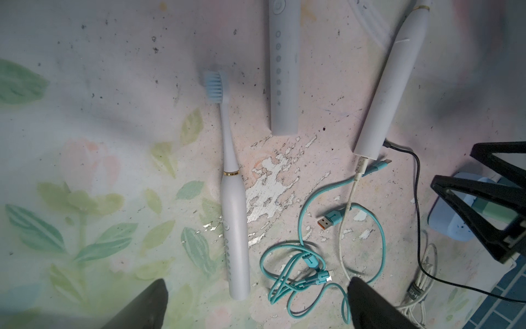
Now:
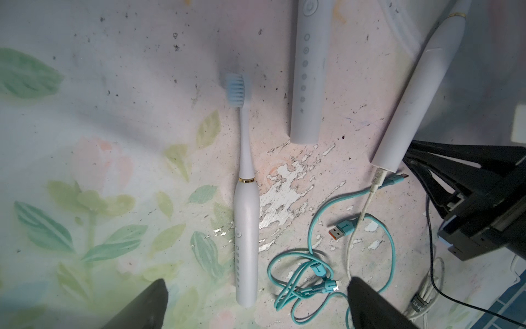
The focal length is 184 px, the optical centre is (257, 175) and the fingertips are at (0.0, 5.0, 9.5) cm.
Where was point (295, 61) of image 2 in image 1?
[270, 57]
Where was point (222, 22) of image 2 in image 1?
[198, 24]
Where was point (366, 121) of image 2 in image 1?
[345, 112]
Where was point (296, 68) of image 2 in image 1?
[271, 64]
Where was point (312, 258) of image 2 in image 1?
[303, 249]
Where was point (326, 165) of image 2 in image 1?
[310, 156]
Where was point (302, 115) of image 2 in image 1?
[279, 108]
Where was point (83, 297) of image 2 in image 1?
[77, 298]
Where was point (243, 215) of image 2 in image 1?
[230, 208]
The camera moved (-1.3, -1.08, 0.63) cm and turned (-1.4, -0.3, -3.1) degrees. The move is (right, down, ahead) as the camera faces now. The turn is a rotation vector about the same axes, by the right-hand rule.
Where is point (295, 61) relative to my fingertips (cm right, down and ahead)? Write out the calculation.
Match in image 1: (270, 57)
Lens distortion: small
Corrected for the turn = (270, 57) rotated by (1.4, 0.3, 3.1) degrees = (278, 51)
Disparity in x = 278 - 295 = -17 px
Pixels from centre = 278 - 257 = 21 px
Depth = (focal length * move right - pixels from centre * move ahead) / disparity = (184 * (-1.3) - 21 * 0.63) / (-17) = (-239.2 - 13.23) / (-17) = -252.43 / (-17) = 14.8 cm
Right of the camera ~ 3.1 cm
Down from the camera ~ -8.6 cm
Offset = (right, down, depth) - fingertips = (3.1, -8.6, 14.8) - (0.0, 5.0, 9.5) = (3.1, -13.6, 5.3) cm
Between the fingers? no
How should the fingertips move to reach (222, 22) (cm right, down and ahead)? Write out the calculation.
Match in image 1: (198, 24)
Lens distortion: small
Corrected for the turn = (198, 24) rotated by (1.4, 0.3, 3.1) degrees = (206, 14)
Disparity in x = 206 - 222 = -16 px
Pixels from centre = 206 - 257 = -51 px
Depth = (focal length * move right - pixels from centre * move ahead) / disparity = (184 * (-1.3) - (-51) * 0.63) / (-16) = (-239.2 - (-32.13)) / (-16) = -207.07 / (-16) = 12.9 cm
Right of the camera ~ -2.4 cm
Down from the camera ~ -10.1 cm
Offset = (right, down, depth) - fingertips = (-2.4, -10.1, 12.9) - (0.0, 5.0, 9.5) = (-2.4, -15.1, 3.4) cm
Between the fingers? no
